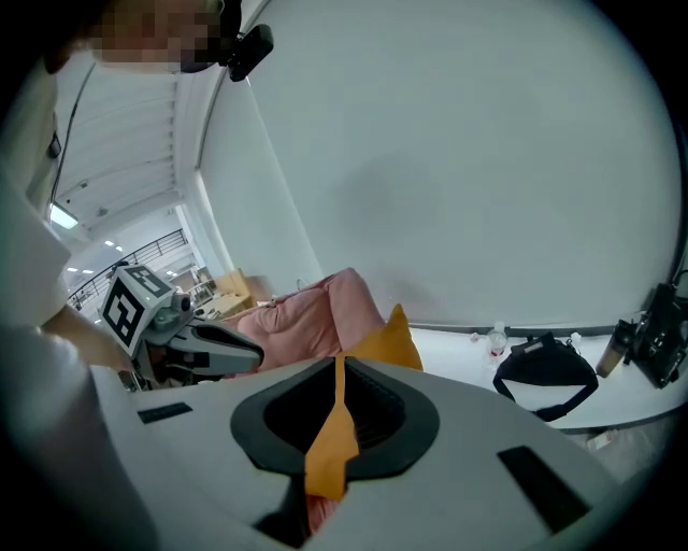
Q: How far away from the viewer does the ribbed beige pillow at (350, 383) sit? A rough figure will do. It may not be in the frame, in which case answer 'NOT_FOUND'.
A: NOT_FOUND
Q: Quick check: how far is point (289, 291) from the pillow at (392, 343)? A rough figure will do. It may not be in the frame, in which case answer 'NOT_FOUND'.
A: 110 centimeters.
